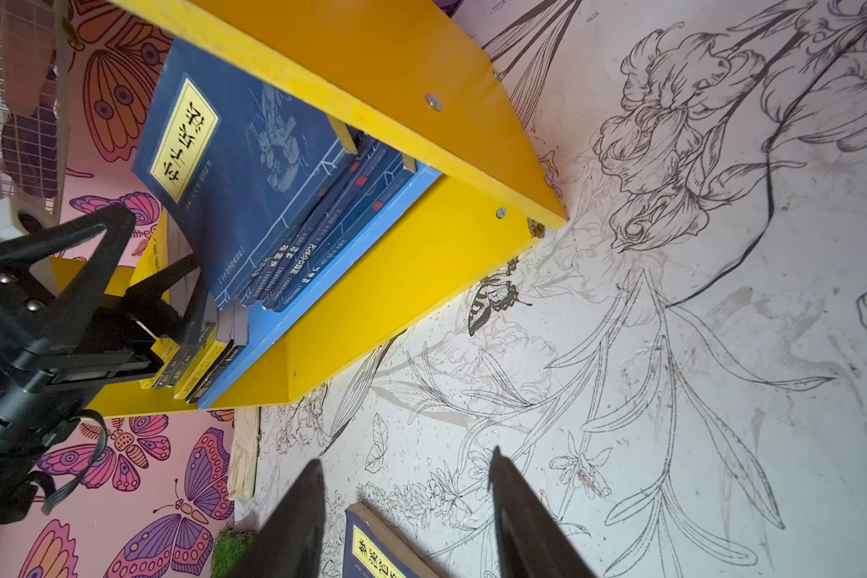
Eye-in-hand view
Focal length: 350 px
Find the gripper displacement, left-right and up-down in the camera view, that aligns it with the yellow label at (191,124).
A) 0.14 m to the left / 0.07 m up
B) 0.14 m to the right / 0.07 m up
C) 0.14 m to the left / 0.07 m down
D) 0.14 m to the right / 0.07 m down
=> A
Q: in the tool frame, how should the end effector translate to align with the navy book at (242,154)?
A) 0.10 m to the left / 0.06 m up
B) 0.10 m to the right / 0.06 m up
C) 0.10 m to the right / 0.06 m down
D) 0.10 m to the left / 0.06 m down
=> A
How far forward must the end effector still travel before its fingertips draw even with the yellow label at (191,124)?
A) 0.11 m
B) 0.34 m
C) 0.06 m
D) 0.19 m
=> D
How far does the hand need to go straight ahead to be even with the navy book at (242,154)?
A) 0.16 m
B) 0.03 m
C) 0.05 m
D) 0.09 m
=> A
